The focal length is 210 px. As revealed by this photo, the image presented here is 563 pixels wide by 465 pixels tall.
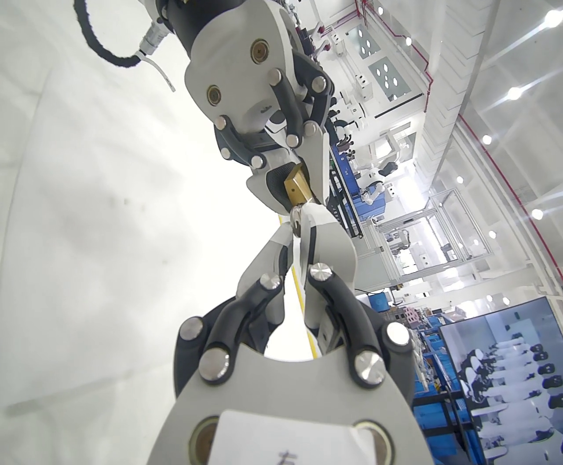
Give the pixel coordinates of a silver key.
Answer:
(296,218)

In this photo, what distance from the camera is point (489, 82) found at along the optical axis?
320.7 centimetres

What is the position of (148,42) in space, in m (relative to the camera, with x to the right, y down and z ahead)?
(-0.101, -0.130, 0.138)

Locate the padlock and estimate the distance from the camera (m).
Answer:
(296,186), 0.127 m

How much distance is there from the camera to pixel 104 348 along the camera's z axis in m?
0.15

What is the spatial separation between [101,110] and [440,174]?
683.5 centimetres

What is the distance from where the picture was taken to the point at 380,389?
53 millimetres

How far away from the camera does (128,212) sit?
21.3 centimetres

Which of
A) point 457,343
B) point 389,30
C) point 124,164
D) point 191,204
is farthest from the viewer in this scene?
point 389,30

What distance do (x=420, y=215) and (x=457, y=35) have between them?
2972 millimetres

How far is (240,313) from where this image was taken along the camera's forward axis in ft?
0.24

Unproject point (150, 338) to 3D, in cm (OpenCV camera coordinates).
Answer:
(-13.0, 10.9, 18.9)

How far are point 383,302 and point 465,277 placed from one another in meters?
2.00

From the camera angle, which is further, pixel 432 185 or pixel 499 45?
pixel 432 185

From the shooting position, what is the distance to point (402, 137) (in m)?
5.71

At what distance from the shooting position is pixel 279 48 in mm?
102

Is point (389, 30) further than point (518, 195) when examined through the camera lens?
Yes

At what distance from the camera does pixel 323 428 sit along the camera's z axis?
46 mm

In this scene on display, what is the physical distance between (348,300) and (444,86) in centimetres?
556.8
